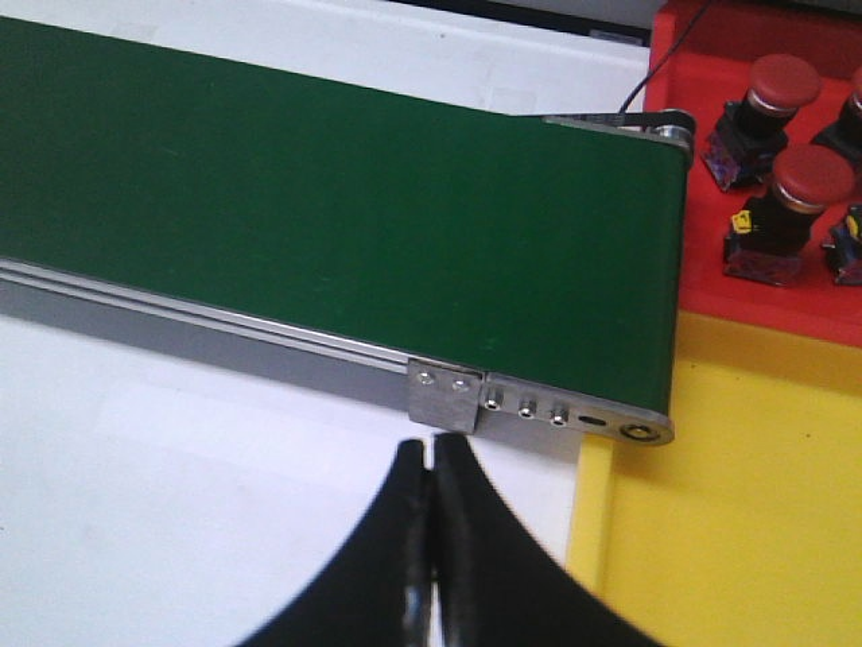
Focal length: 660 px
Left or right: which direction should I push the yellow tray at x=719, y=538 to close its gap with the photo's centre line? Answer: Left
Say the red tray at x=705, y=74 is blown leftward. Does it drift toward the edge or the middle of the image? Answer: The middle
Is it true that the part of the red tray at x=705, y=74 is anywhere but the left half of the image? Answer: Yes
